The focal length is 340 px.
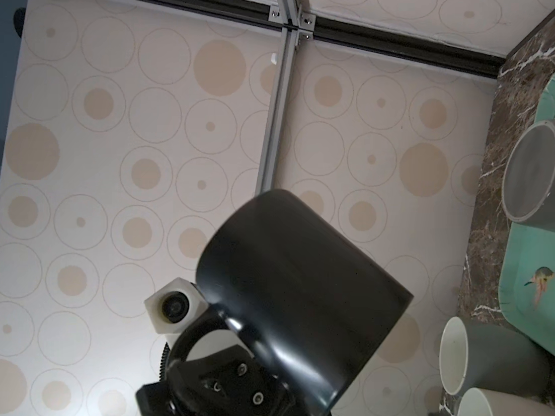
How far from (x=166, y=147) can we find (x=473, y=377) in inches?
26.49

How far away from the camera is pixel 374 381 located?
0.66 metres

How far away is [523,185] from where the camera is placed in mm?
236

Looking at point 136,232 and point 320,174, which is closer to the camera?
point 320,174

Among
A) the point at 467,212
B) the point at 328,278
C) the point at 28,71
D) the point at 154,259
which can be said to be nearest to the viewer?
the point at 328,278

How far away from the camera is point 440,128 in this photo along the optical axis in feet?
2.18

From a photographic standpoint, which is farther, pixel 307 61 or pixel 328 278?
pixel 307 61

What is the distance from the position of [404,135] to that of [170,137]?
47.7 cm

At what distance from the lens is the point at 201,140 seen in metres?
0.75

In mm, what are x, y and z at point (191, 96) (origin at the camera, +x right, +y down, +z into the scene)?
(-161, -208, 755)

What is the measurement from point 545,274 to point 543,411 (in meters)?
0.15

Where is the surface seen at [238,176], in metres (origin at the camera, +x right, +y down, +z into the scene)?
(-0.070, -0.057, 0.730)

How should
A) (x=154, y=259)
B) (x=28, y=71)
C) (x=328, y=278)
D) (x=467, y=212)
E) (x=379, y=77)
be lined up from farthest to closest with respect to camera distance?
(x=28, y=71) → (x=154, y=259) → (x=379, y=77) → (x=467, y=212) → (x=328, y=278)

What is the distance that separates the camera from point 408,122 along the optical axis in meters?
0.68

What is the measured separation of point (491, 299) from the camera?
460 mm

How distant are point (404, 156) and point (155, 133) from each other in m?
0.51

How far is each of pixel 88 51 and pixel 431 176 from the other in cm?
73.0

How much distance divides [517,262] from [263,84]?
565 millimetres

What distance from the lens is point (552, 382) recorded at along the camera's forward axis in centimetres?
29.6

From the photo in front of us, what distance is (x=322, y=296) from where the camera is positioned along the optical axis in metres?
0.16

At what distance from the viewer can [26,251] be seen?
79.2 centimetres

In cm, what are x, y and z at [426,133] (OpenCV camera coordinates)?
(31.3, -14.8, 66.8)

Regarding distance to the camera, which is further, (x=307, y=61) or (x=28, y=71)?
(x=28, y=71)
